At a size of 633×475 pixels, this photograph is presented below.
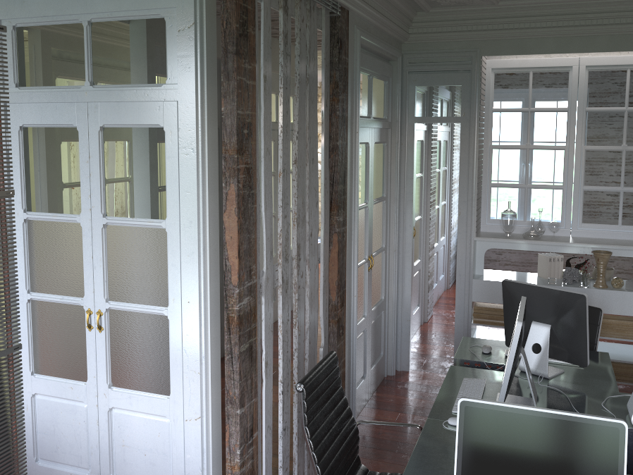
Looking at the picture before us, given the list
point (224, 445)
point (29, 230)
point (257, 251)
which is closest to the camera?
point (257, 251)

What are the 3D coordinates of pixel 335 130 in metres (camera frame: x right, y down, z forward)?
(0.11, -0.64, 3.68)

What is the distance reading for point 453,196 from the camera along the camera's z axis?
26.9ft

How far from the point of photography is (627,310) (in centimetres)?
476

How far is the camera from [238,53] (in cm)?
246

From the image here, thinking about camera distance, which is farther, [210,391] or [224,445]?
[224,445]

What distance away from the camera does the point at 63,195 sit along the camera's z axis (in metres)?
3.21

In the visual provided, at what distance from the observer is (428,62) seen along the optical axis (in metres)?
4.99

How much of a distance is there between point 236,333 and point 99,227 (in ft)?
3.32

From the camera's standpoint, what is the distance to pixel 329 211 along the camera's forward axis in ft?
12.4

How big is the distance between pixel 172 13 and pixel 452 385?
231 cm

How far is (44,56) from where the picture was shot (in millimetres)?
3128

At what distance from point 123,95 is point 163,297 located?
99cm

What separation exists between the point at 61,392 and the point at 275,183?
3.66 meters

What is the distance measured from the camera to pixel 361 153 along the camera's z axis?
435cm

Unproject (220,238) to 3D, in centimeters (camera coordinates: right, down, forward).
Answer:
(-86, 1, 562)

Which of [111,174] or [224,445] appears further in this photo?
[224,445]

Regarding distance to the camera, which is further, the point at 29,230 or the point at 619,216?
the point at 619,216

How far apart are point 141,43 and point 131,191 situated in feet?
2.32

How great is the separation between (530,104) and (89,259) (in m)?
3.69

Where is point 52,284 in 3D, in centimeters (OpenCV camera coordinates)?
(-138, 24, 332)

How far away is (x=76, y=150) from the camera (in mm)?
3144

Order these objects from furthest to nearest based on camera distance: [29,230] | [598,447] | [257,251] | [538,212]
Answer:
[538,212]
[29,230]
[257,251]
[598,447]
